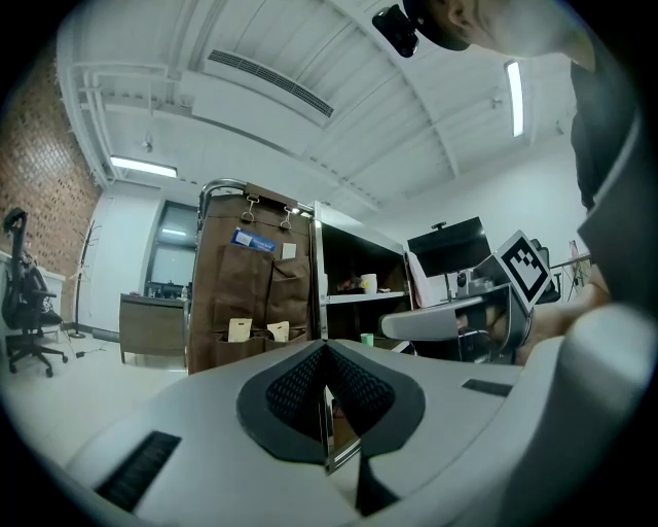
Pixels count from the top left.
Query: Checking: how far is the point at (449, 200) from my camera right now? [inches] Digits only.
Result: 106.6
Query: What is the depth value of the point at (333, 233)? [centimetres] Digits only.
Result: 57.5
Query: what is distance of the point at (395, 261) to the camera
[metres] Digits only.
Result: 1.046
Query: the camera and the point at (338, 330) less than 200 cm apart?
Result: Yes.
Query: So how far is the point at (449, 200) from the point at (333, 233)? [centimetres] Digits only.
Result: 358.6
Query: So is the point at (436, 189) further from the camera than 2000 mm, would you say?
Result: Yes.
